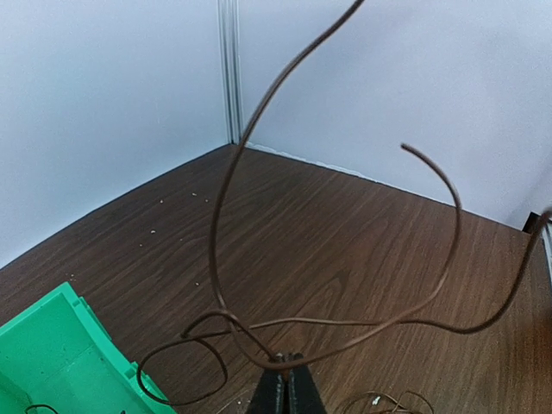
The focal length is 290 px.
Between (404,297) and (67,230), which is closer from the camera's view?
(404,297)

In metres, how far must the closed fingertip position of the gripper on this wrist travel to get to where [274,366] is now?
0.015

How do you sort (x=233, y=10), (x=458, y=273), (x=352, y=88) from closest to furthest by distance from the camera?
(x=458, y=273) < (x=352, y=88) < (x=233, y=10)

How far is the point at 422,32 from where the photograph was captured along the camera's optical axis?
15.11 inches

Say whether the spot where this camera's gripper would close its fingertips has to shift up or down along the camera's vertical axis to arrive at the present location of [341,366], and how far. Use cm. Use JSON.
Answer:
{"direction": "down", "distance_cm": 8.0}

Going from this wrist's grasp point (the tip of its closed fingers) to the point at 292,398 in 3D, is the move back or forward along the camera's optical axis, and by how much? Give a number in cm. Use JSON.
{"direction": "back", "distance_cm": 2.8}

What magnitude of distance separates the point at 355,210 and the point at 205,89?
44.8 centimetres

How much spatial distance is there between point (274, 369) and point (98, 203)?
54.2cm

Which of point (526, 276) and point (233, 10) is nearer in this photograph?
point (526, 276)

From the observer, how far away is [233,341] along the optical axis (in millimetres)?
255

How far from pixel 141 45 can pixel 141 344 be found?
516 mm

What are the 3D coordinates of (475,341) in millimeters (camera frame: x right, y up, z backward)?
(196, -128, -234)

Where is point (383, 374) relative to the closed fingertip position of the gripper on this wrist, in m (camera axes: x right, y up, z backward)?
(0.087, -0.087, -0.126)

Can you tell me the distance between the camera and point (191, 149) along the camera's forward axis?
0.645m

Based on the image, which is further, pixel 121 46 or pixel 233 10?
pixel 233 10

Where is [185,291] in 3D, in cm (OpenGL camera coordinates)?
(-11.0, -8.5, -30.7)

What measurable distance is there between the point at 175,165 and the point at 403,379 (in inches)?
23.35

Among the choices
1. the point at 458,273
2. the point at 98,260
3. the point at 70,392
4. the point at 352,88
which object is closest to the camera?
the point at 70,392

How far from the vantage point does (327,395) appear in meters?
0.208

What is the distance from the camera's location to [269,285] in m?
0.315

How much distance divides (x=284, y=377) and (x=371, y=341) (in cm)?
20.3

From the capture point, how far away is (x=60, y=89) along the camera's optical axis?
356 mm

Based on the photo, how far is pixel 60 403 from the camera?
174mm

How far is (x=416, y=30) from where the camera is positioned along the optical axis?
0.388m

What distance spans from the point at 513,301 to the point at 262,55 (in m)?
0.654

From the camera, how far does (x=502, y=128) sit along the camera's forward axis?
37.9 centimetres

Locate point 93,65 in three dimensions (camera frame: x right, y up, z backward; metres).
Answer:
(-0.333, 0.264, -0.389)
